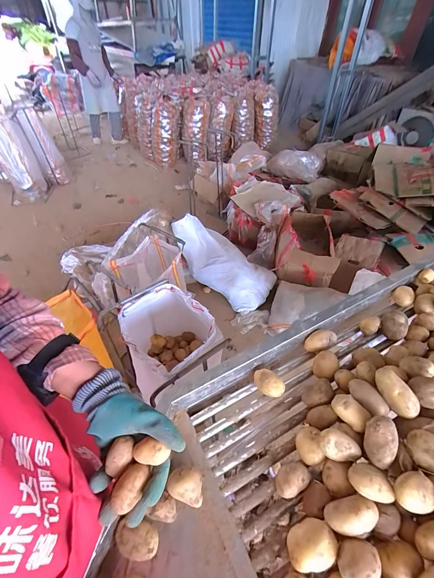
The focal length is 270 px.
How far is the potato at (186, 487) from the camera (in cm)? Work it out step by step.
Edges: (188, 467), (188, 506)
Real span: about 6.1 cm
Span in pixels = 506 - 467 = 39 px
Distance from the camera = focal length * real span / span in pixels = 270 * 6.1 / 39 = 42.2 cm
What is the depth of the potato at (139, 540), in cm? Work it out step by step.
Edges: (114, 540), (158, 540)
Real span: about 6.3 cm
Span in pixels = 158 - 114 = 44 px
Distance from the camera = focal length * real span / span in pixels = 270 * 6.3 / 44 = 38.7 cm
